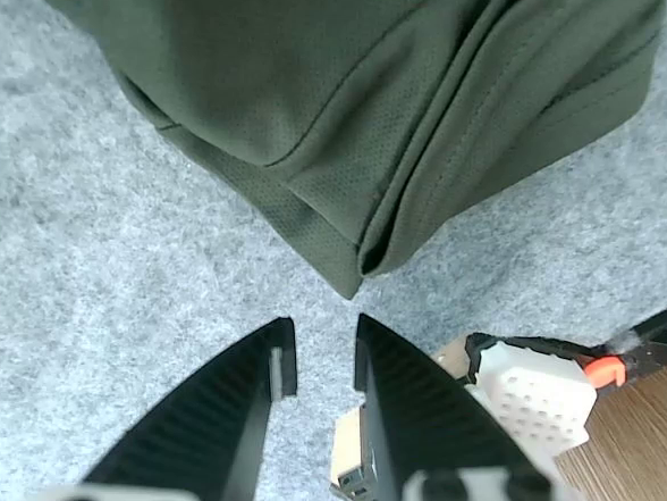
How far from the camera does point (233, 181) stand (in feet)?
0.48

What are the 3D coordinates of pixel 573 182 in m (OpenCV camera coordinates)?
(0.082, -0.023, 0.176)

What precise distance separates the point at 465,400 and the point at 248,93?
87 millimetres

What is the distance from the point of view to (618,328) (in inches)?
9.04

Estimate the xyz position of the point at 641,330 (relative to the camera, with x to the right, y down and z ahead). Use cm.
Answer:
(13.8, 3.5, 23.1)

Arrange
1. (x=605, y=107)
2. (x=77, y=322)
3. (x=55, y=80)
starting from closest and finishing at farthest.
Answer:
1. (x=55, y=80)
2. (x=605, y=107)
3. (x=77, y=322)

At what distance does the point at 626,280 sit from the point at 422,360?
0.464 feet

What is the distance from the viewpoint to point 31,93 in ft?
0.41

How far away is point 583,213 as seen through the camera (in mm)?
185

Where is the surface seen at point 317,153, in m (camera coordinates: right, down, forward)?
(-0.005, -0.026, 0.139)

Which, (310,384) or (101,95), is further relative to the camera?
(310,384)

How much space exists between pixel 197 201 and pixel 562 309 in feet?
0.51

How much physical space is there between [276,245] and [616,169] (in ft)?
0.39

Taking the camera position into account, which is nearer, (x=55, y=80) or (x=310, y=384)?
(x=55, y=80)

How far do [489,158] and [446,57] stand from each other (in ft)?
0.11

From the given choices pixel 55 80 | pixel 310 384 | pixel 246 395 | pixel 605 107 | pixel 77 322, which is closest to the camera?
pixel 246 395

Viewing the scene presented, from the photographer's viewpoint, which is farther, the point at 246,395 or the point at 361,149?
the point at 361,149

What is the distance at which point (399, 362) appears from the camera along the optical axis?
0.366 feet

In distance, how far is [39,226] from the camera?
0.15 meters

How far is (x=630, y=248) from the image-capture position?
0.20 metres

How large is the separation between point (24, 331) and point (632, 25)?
0.20 m

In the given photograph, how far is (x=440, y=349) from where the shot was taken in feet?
0.71

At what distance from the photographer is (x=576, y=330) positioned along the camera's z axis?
22.5 cm
